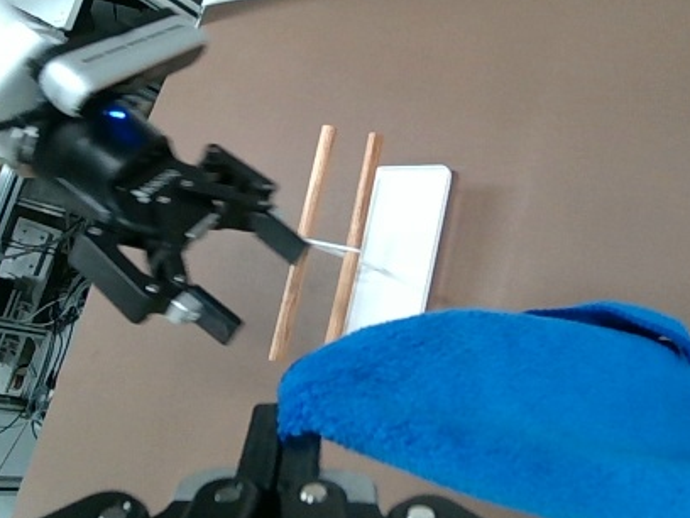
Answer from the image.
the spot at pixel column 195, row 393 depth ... 919 mm.
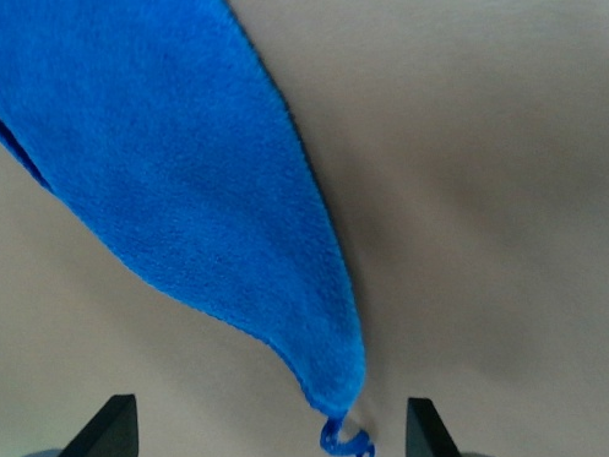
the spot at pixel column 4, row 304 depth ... 254 mm.
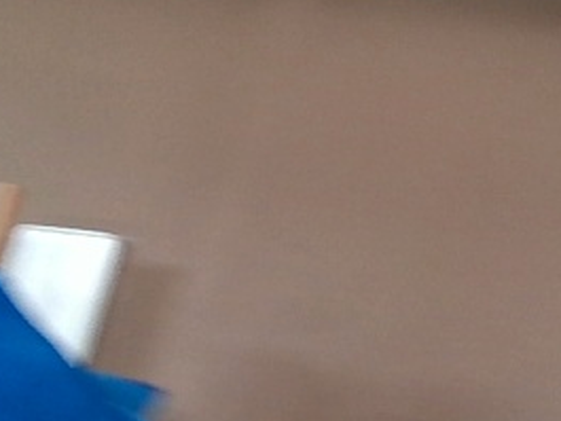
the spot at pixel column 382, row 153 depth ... 662 mm.
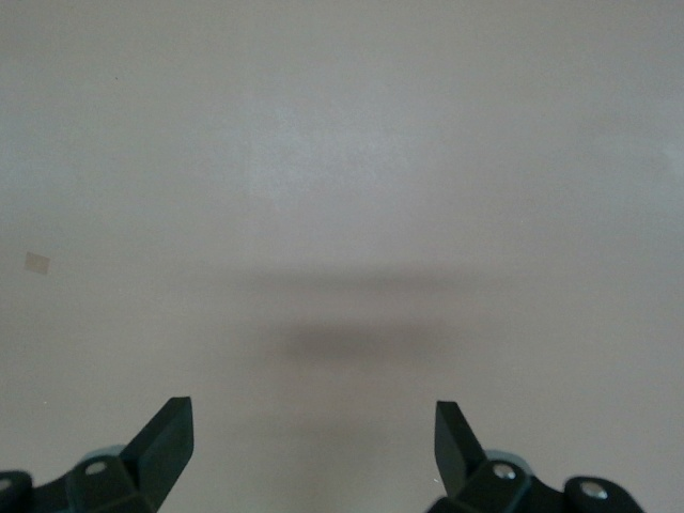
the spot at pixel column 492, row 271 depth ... 553 mm.
